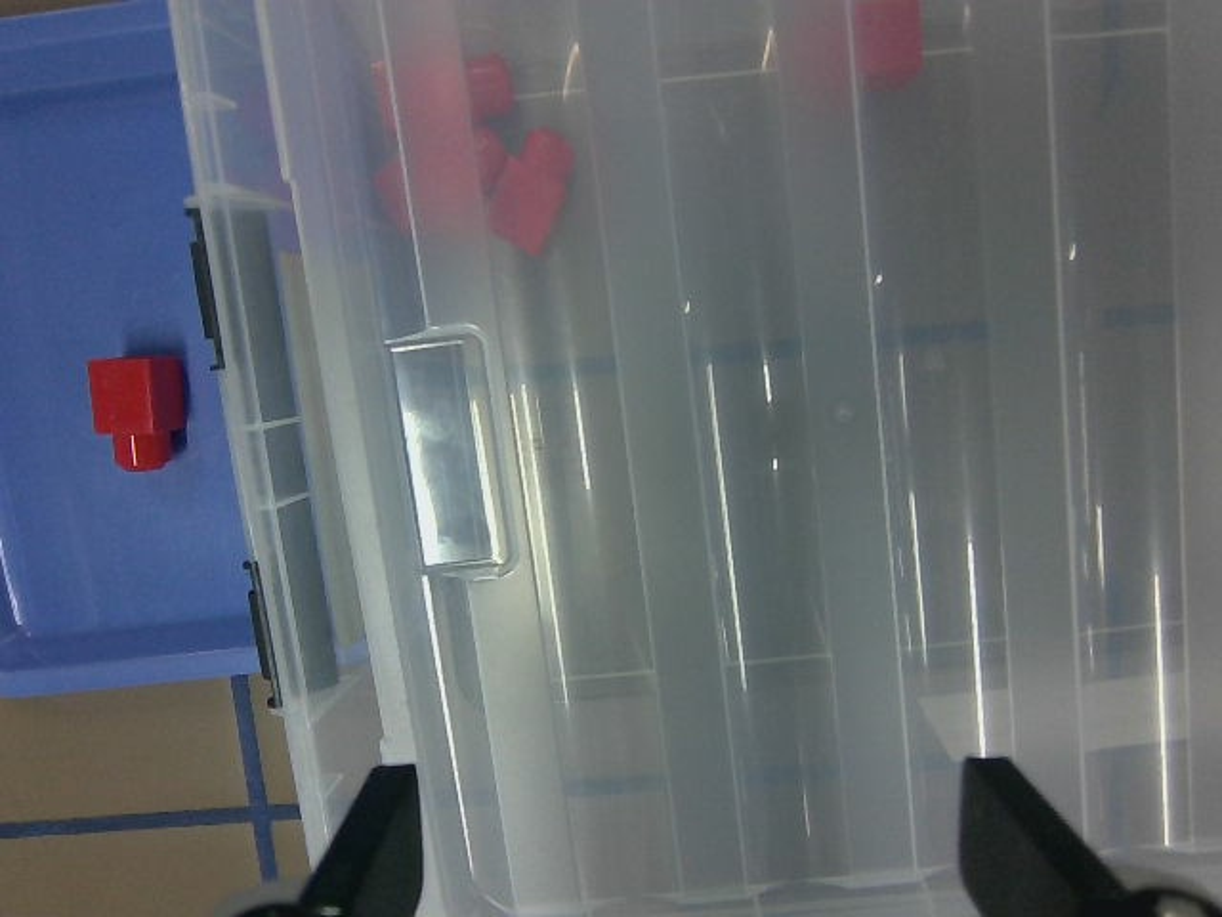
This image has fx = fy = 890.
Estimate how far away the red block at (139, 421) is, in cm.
44.9
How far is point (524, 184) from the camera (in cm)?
26.9
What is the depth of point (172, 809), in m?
0.50
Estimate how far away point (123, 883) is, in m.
0.51
